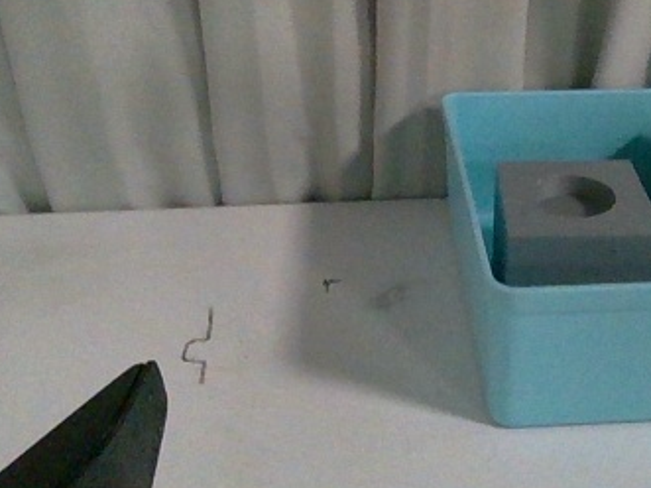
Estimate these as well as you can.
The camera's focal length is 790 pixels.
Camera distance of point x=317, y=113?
Around 0.594 m.
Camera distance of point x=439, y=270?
Around 0.557 m.
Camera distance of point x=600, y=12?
Around 0.555 m.
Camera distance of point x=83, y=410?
Around 0.091 m.
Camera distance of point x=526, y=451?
Around 0.420 m.
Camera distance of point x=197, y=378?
Around 0.485 m.
